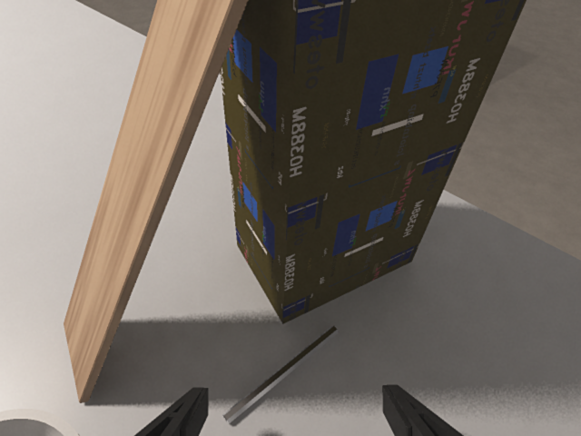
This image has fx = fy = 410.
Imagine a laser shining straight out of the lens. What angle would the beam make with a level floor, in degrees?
Approximately 48 deg
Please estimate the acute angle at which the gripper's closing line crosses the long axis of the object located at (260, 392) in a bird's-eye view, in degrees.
Approximately 40 deg
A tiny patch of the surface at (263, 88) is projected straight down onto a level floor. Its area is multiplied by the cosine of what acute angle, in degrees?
Approximately 90 deg
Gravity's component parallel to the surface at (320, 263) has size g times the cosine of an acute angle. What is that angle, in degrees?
Approximately 0 deg
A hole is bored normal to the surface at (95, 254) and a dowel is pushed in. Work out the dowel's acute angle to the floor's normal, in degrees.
Approximately 61 deg
